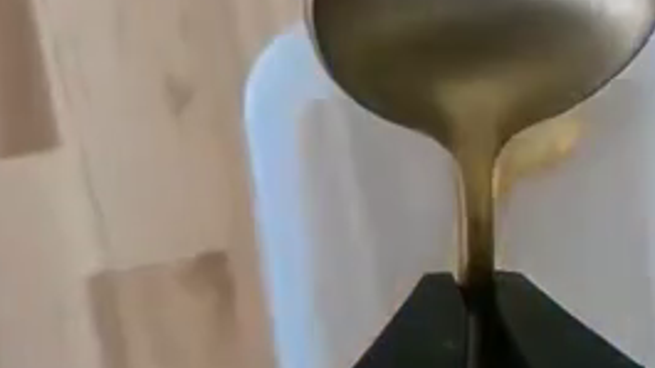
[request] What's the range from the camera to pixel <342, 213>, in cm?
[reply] Around 25.7 cm
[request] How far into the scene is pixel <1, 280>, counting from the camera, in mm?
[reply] Around 255 mm
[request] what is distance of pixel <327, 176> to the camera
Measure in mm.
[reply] Around 257 mm
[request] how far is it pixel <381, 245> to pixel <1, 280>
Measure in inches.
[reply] Around 4.6 in
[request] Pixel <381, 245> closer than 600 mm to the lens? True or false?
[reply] True
